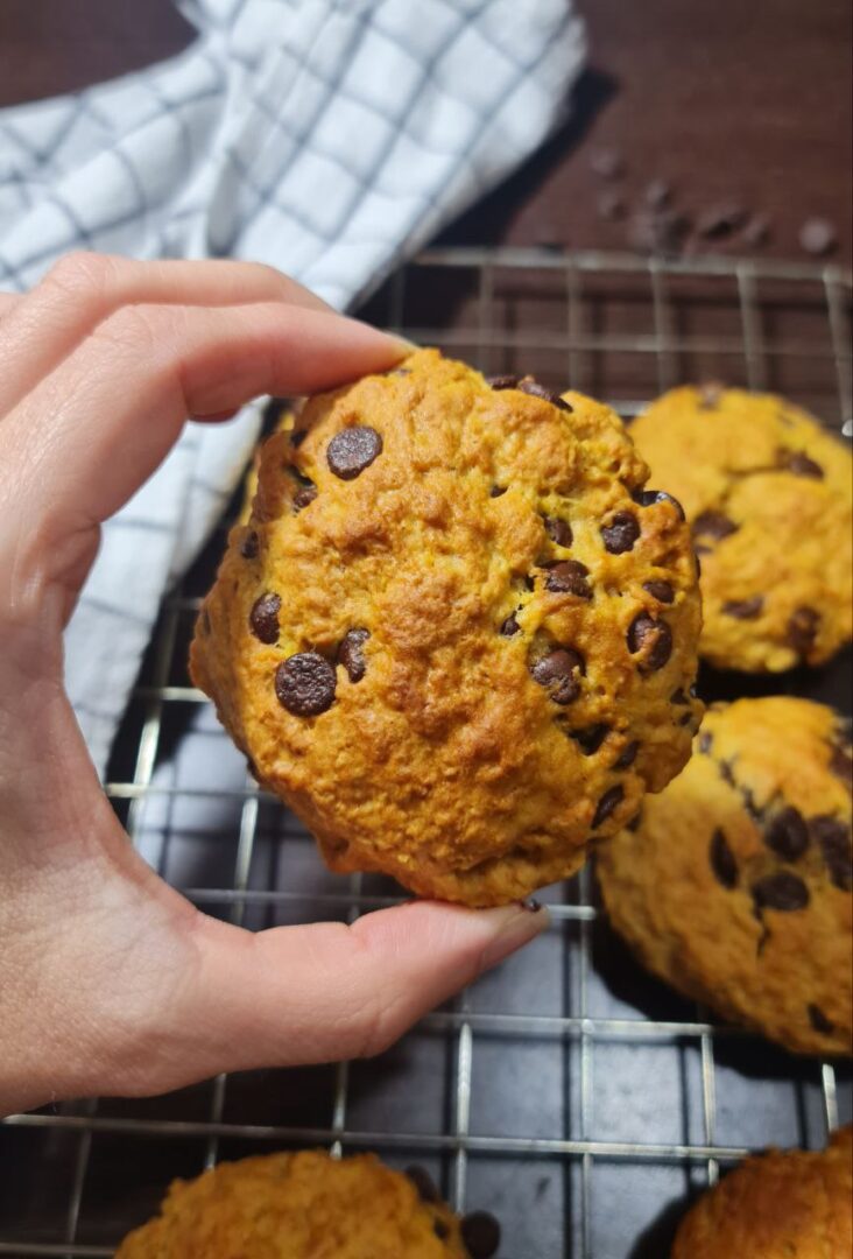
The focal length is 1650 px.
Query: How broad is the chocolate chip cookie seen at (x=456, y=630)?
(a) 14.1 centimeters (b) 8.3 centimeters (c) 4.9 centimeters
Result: (b)
